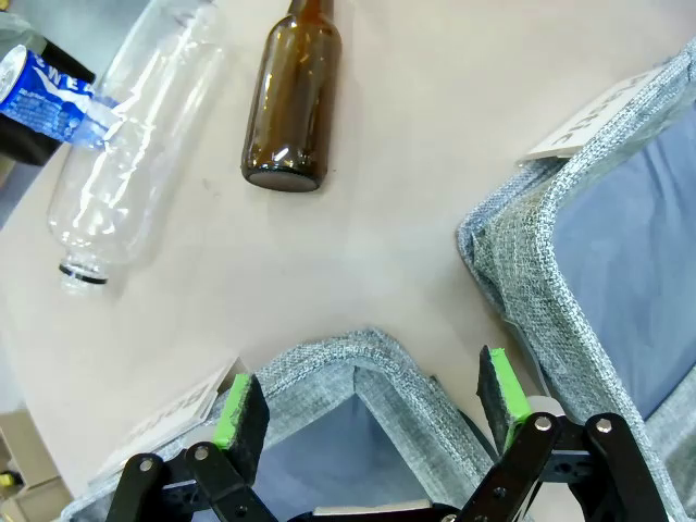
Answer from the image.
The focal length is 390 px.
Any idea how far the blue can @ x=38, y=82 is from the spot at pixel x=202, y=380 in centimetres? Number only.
25.7
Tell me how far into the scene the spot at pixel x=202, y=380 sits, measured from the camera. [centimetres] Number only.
26.5
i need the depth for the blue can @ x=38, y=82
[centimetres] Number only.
20.0
